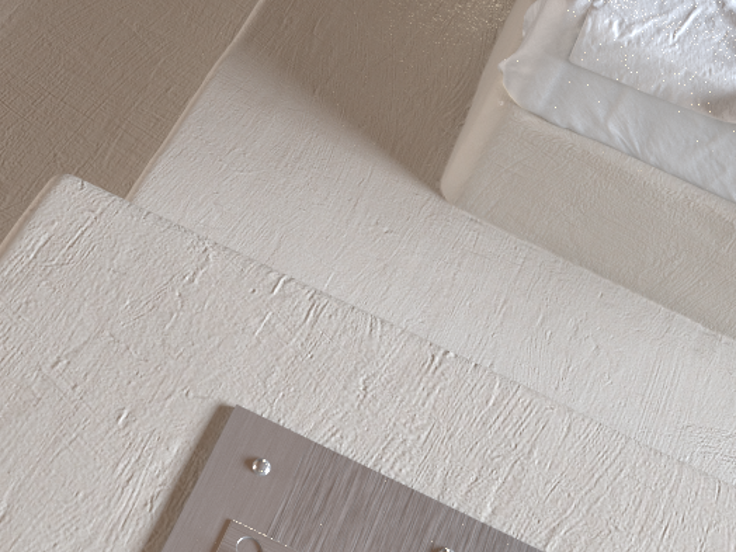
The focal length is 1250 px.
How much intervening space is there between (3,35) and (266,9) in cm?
47

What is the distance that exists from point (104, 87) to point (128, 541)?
3.94 feet

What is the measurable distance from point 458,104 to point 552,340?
0.44 metres

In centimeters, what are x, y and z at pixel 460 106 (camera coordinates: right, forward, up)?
(15, 202, 27)

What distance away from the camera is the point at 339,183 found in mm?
1864

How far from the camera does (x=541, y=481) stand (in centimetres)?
123

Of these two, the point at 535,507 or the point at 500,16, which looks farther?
the point at 500,16

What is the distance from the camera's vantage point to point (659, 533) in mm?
1234

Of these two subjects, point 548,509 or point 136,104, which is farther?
point 136,104

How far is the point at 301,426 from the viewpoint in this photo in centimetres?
119

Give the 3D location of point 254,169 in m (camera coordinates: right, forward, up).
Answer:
(-0.17, 1.84, 0.16)

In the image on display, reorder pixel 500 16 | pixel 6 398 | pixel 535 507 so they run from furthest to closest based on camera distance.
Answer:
pixel 500 16 > pixel 535 507 > pixel 6 398

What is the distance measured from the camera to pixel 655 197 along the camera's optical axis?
5.70 ft

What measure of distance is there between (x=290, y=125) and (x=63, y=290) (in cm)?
76

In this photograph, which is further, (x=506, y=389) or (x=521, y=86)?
(x=521, y=86)

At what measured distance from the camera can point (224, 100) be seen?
6.22 ft

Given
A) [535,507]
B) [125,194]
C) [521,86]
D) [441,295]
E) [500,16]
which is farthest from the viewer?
[500,16]

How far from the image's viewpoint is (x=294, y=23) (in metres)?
2.03

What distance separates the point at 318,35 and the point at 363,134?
211mm

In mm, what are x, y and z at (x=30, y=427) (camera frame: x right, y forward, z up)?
(-307, 1110, -138)

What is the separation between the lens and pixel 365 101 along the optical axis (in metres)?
1.97

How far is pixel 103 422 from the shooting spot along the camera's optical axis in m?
1.14

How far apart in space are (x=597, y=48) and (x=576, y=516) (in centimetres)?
64
